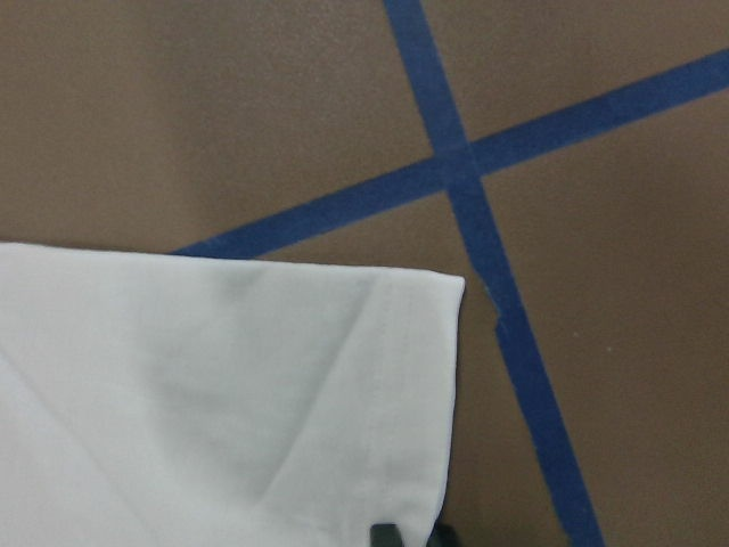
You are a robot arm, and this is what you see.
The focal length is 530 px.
distance camera to the surface at (467,182) (metres): 0.15
the surface at (371,68) distance from lens (metres): 0.15
viewer distance to the surface at (336,276) (metres): 0.15
the surface at (248,334) observed depth (metres): 0.16
the surface at (263,26) distance from the surface at (248,334) (metres): 0.09
range the surface at (371,68) to the surface at (690,121) (metres): 0.09
the surface at (690,121) distance from lens (metres): 0.14
